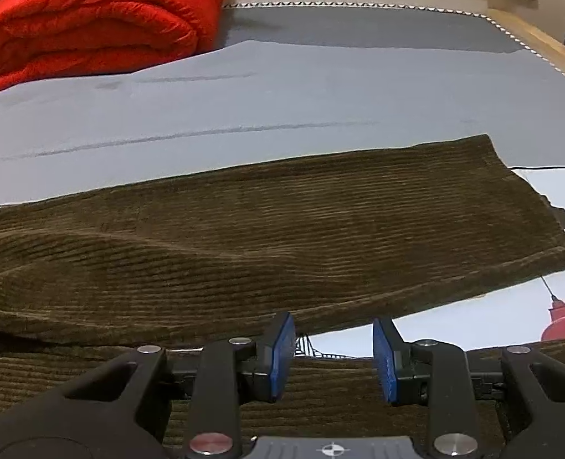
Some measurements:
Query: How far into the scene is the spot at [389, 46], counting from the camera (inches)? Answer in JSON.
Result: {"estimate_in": 34.5}
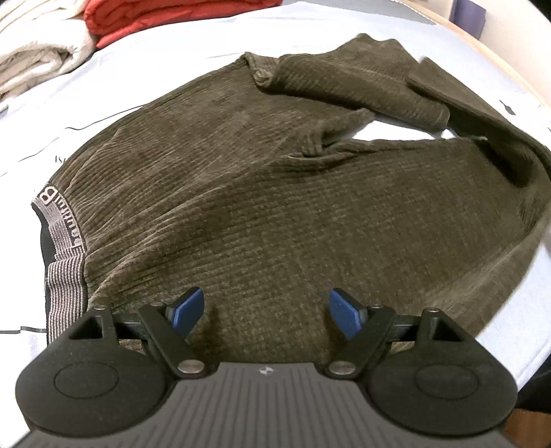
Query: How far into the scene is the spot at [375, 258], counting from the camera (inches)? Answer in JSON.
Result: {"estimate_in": 8.0}
